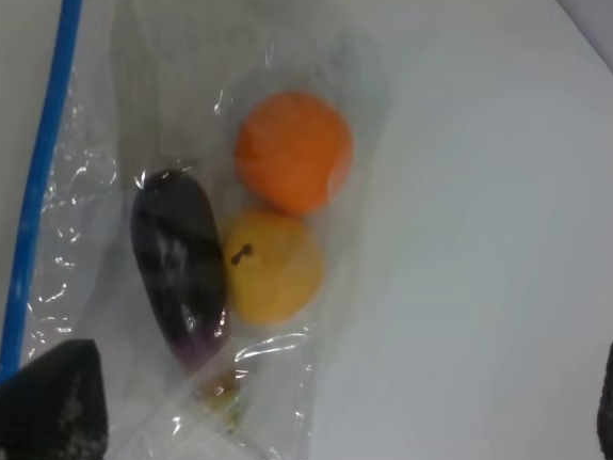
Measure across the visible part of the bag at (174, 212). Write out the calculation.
Actual span ≈ 21.3 cm
Endpoints: (27, 191), (354, 239)
Apparent span = sqrt((354 - 27)^2 + (239 - 191)^2) = 331 px
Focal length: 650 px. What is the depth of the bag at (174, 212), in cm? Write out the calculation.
Distance = focal length * actual span / apparent span = 650 * 21.3 / 331 = 41.8 cm
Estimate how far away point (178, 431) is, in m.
0.414
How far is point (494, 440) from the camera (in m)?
0.457
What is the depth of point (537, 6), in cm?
50.4
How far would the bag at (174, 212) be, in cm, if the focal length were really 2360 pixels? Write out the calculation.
Distance = focal length * actual span / apparent span = 2360 * 21.3 / 331 = 151.9 cm
